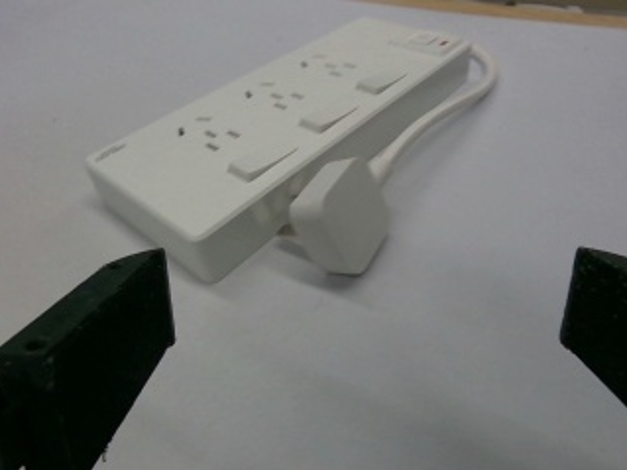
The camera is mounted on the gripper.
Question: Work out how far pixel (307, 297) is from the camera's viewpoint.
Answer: Approximately 16.0cm.

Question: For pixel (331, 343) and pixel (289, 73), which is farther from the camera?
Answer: Pixel (289, 73).

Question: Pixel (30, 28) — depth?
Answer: Approximately 40.3cm.

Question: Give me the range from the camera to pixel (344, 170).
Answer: Approximately 15.3cm.

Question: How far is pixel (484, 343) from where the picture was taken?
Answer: Approximately 14.1cm.

